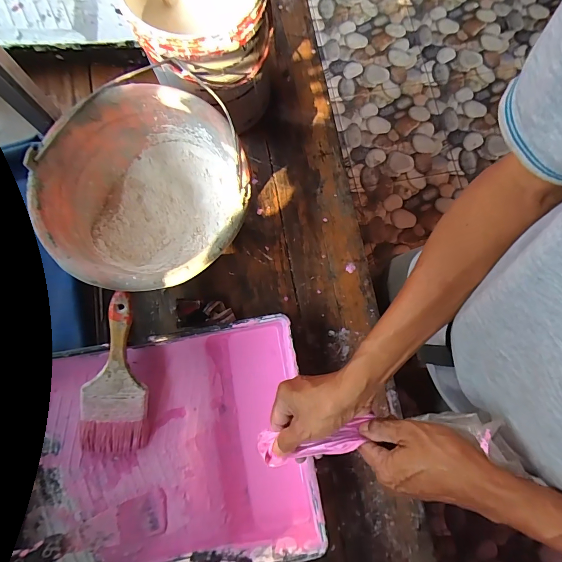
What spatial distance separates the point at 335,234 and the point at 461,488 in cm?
37.0

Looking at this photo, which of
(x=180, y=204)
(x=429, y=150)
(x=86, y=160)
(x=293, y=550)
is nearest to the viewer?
(x=293, y=550)

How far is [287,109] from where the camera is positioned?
1.926 feet

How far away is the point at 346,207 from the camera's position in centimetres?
55.5

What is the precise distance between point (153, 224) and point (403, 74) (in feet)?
4.734

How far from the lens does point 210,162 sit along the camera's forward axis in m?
0.469

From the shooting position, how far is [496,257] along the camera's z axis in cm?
28.6

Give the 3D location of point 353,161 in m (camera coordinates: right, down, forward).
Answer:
(0.291, -0.484, 1.386)

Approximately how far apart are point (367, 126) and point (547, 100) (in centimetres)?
131.5

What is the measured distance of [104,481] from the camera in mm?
426

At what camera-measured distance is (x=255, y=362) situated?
50.2cm

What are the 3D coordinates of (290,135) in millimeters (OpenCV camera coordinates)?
(16, -243, 574)

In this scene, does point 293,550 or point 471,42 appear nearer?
point 293,550

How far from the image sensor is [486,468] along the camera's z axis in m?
0.263

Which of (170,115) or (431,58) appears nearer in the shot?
(170,115)

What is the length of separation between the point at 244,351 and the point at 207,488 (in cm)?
17.9

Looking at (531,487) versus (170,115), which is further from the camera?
(170,115)

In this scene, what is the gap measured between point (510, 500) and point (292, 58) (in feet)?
2.224

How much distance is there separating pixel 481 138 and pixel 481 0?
0.733 meters

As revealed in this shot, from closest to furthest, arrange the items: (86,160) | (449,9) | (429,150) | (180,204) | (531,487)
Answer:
1. (531,487)
2. (86,160)
3. (180,204)
4. (429,150)
5. (449,9)

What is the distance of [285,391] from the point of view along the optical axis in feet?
1.156

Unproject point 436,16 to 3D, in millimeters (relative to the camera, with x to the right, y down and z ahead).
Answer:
(708, -1207, 1566)

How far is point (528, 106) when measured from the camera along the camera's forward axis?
0.227 m
